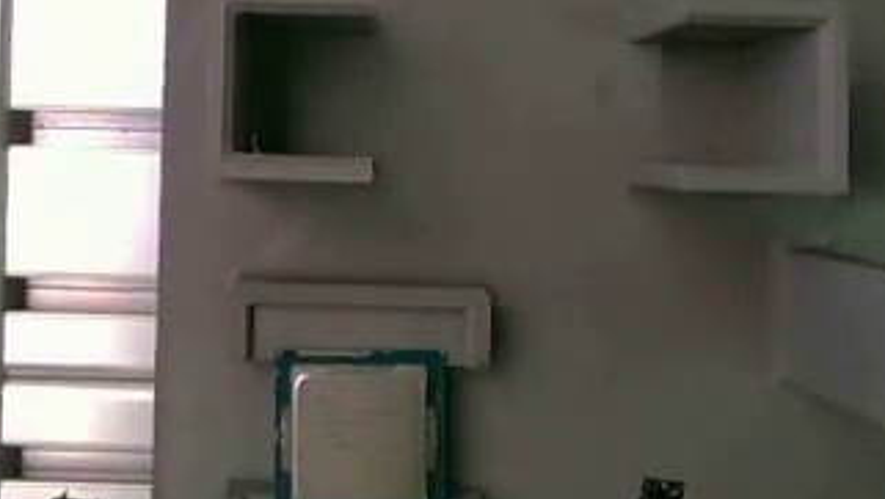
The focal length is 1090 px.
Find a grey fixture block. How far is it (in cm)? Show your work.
Location: (282, 318)
Opposite edges: (234, 319), (488, 326)
Size in pixels = sqrt((488 - 234)^2 + (326 - 319)^2) = 254 px
True size ≈ 5.6 cm
Distance from the camera = focal length * true size / size in pixels = 1090 * 5.6 / 254 = 24.0 cm
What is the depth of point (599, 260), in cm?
25.2
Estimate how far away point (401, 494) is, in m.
0.237
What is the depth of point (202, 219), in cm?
25.4
